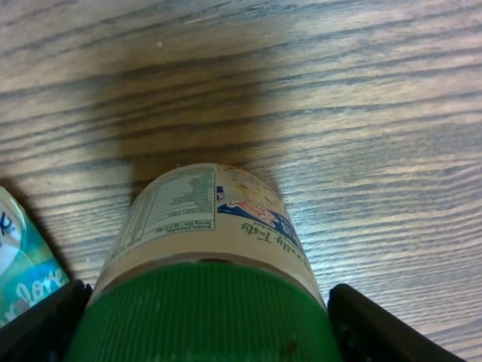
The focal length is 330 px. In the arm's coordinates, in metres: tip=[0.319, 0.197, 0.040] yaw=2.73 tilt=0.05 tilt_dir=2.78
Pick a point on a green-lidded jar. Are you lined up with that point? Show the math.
Green-lidded jar: pixel (206, 296)
Going straight down, the gripper lands at: (212, 217)
Offset right in the picture ~ -0.002 m
Offset up in the picture ~ 0.023 m, after correcting for the viewing angle (in raw pixels, the point is below the landing spot)
Picture right, in the arm's axes = (cos(yaw), sin(yaw)) = (cos(2.73), sin(2.73)) = (-0.916, 0.400)
Picture up, in the arm's axes = (-sin(yaw), cos(yaw)) = (-0.400, -0.916)
Move = offset right * picture right + offset up * picture up = -0.002 * (-0.916, 0.400) + 0.023 * (-0.400, -0.916) = (-0.007, -0.022) m
Goal = tip + move = (0.319, 0.197) + (-0.007, -0.022) = (0.312, 0.175) m
Distance to move = sqrt((-0.007)**2 + (-0.022)**2) = 0.023 m
Lined up (within 0.02 m)? 0.023 >= 0.02, so no
